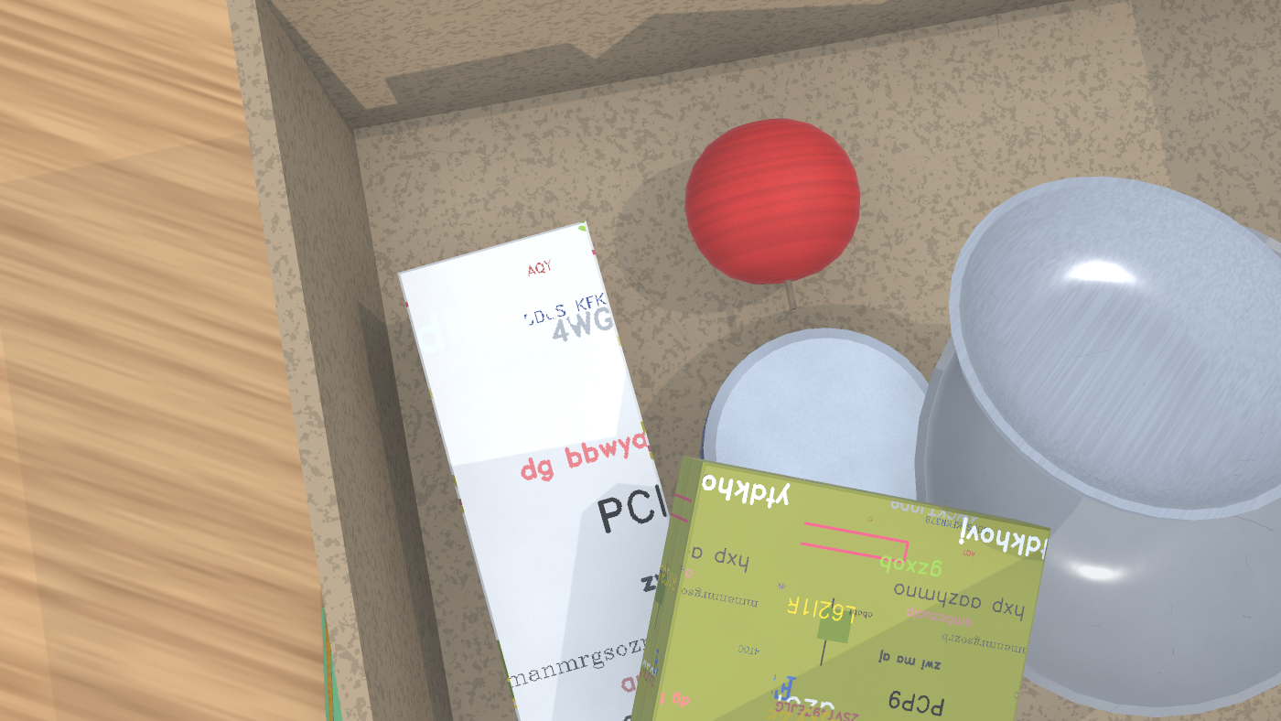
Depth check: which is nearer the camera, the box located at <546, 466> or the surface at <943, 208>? the box located at <546, 466>
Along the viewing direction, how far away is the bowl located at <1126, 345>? 20.0 in
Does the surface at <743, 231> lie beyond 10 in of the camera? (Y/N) Y
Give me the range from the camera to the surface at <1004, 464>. 22.0 in
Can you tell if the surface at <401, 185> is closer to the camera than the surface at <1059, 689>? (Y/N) N
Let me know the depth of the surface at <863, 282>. 24.6 in
